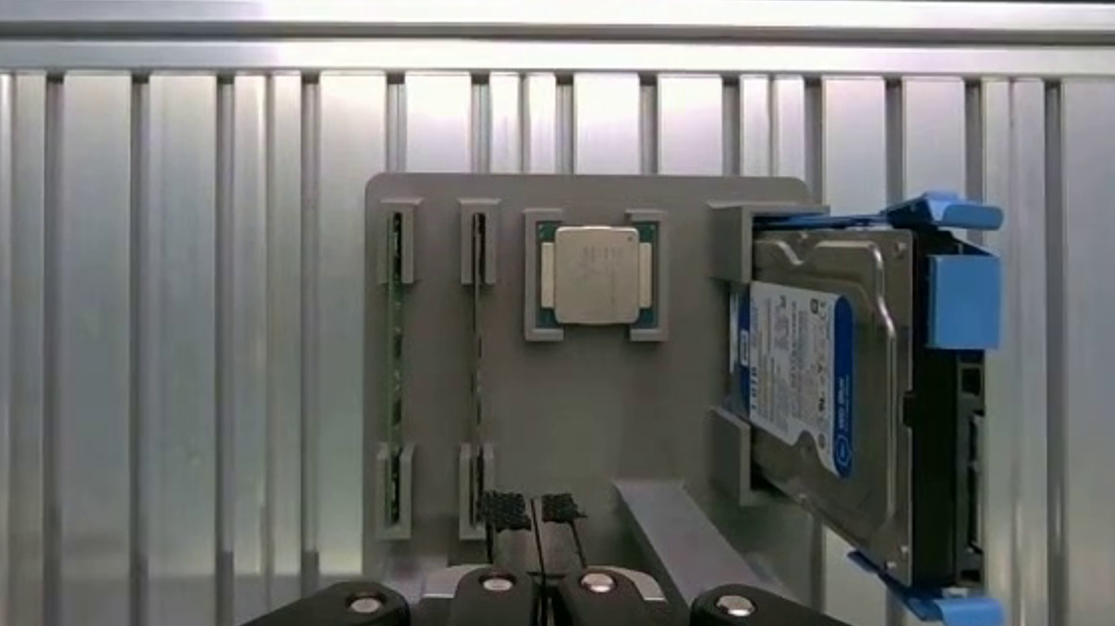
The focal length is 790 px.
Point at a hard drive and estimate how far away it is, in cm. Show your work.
Position in the image: (865, 414)
Endpoints: (856, 229), (856, 546)
Span in pixels = 546 - 229 = 317 px
True span ≈ 10.0 cm
Depth = focal length * true span / span in pixels = 790 * 10.0 / 317 = 24.9 cm
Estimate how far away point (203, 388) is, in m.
0.366
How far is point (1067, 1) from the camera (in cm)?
127.1
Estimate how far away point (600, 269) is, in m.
0.352
